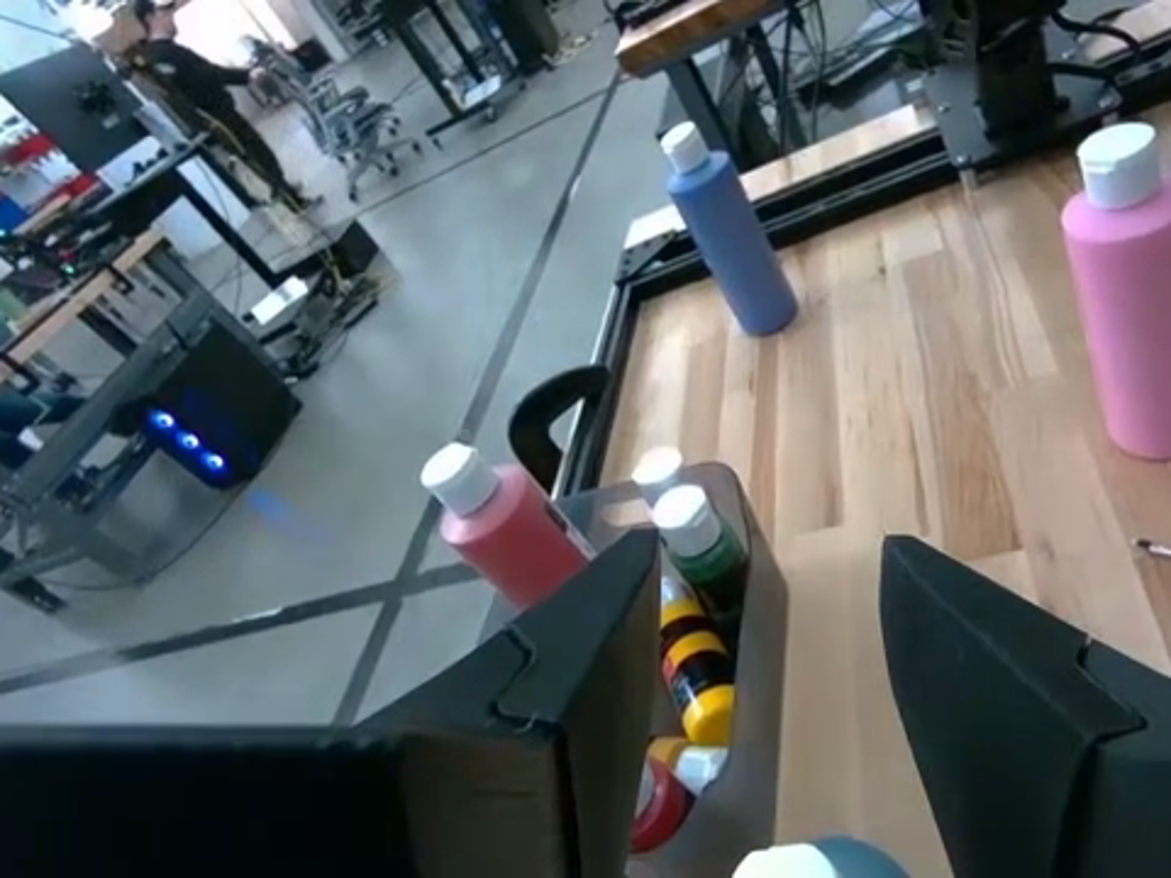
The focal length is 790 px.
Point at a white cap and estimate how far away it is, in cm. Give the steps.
Location: (1118, 154)
Opposite edges: (1112, 125), (1128, 206)
Size in pixels = sqrt((1128 - 1112)^2 + (206 - 125)^2) = 83 px
Physical size ≈ 3.3 cm
Distance = focal length * physical size / size in pixels = 790 * 3.3 / 83 = 31.4 cm
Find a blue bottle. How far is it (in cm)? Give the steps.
Location: (706, 191)
Opposite edges: (676, 128), (777, 331)
Size in pixels = sqrt((777 - 676)^2 + (331 - 128)^2) = 227 px
Physical size ≈ 16.8 cm
Distance = focal length * physical size / size in pixels = 790 * 16.8 / 227 = 58.5 cm
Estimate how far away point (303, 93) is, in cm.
561.1
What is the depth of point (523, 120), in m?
5.213
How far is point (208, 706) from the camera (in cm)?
219.3
